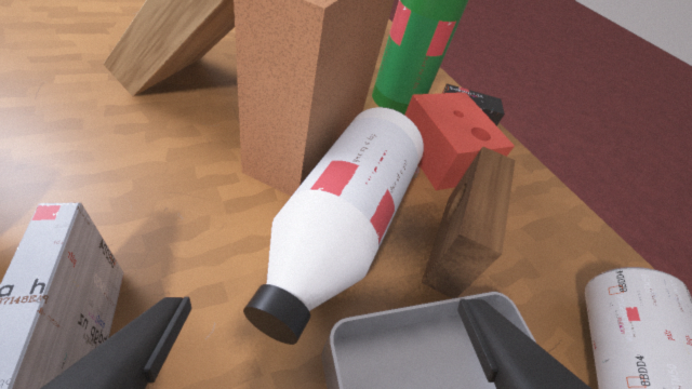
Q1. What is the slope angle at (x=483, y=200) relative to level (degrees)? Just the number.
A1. 0

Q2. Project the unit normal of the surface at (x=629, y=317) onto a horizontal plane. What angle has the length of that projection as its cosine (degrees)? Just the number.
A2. 35

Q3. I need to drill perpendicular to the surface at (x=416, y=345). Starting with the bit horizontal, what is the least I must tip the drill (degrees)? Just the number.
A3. 90

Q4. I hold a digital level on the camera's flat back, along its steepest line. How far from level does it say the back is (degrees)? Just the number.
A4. 42

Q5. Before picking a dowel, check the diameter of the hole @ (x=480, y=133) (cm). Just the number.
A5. 1.7

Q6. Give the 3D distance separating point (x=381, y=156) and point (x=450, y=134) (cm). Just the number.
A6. 8.8

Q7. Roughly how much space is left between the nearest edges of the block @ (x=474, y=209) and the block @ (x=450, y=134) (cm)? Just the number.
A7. 1.0

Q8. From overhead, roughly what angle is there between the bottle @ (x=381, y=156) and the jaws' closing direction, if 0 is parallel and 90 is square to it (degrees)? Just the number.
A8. 65

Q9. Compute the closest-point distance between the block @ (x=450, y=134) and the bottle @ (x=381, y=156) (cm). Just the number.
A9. 2.2

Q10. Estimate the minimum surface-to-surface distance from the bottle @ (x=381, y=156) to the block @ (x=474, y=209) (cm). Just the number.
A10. 3.5

